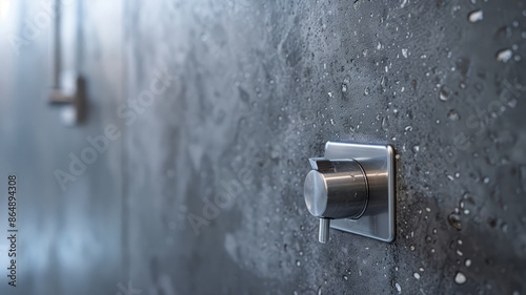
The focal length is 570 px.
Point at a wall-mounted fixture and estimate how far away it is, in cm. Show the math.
Pixel: (352, 190)
Edge pixels: (338, 143), (368, 236)
Apparent size = sqrt((368 - 338)^2 + (236 - 143)^2) = 98 px
Real size: about 9.7 cm
Depth = focal length * real size / apparent size = 570 * 9.7 / 98 = 56.4 cm
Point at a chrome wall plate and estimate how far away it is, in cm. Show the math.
Pixel: (378, 189)
Edge pixels: (362, 144), (380, 239)
Apparent size = sqrt((380 - 362)^2 + (239 - 144)^2) = 97 px
Real size: about 9.6 cm
Depth = focal length * real size / apparent size = 570 * 9.6 / 97 = 56.4 cm
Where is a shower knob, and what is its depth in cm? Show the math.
Pixel: (336, 191)
Edge pixels: (324, 243), (342, 159)
Apparent size = sqrt((342 - 324)^2 + (243 - 159)^2) = 86 px
Real size: about 8.3 cm
Depth = focal length * real size / apparent size = 570 * 8.3 / 86 = 55.0 cm
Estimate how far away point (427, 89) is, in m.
0.521
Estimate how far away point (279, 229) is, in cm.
73.0
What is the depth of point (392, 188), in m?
0.551
